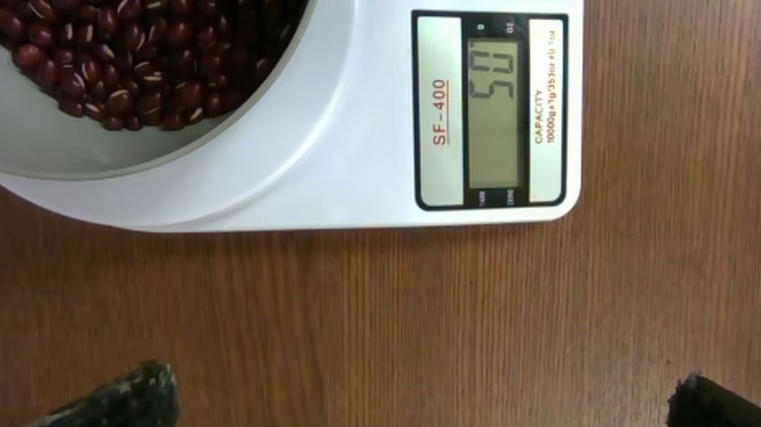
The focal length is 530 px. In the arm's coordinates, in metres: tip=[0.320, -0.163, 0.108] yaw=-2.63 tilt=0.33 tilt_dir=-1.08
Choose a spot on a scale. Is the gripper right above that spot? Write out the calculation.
Scale: pixel (408, 130)
Going straight down, the gripper lands at: (429, 262)
Error right in the picture ≈ -0.007 m
Error up in the picture ≈ 0.052 m
Picture right, in the arm's axes = (cos(yaw), sin(yaw)) = (cos(-2.63), sin(-2.63)) = (-0.872, -0.490)
Picture up, in the arm's axes = (-sin(yaw), cos(yaw)) = (0.490, -0.872)
Move = error right × picture right + error up × picture up = -0.007 × (-0.872, -0.490) + 0.052 × (0.490, -0.872) = (0.032, -0.042) m
New position = tip + move = (0.320, -0.163) + (0.032, -0.042) = (0.352, -0.205) m
Length of the move = √(0.032² + (-0.042)²) = 0.053 m
Lined up (within 0.02 m)? 0.053 ≥ 0.02, so no
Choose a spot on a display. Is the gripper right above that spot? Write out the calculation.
Display: pixel (495, 146)
Going straight down, the gripper lands at: (429, 262)
Error right in the picture ≈ 0.024 m
Error up in the picture ≈ 0.046 m
Picture right, in the arm's axes = (cos(yaw), sin(yaw)) = (cos(-2.63), sin(-2.63)) = (-0.872, -0.490)
Picture up, in the arm's axes = (-sin(yaw), cos(yaw)) = (0.490, -0.872)
Move = error right × picture right + error up × picture up = 0.024 × (-0.872, -0.490) + 0.046 × (0.490, -0.872) = (0.002, -0.052) m
New position = tip + move = (0.320, -0.163) + (0.002, -0.052) = (0.322, -0.215) m
Length of the move = √(0.002² + (-0.052)²) = 0.052 m
Lined up (within 0.02 m)? 0.052 ≥ 0.02, so no
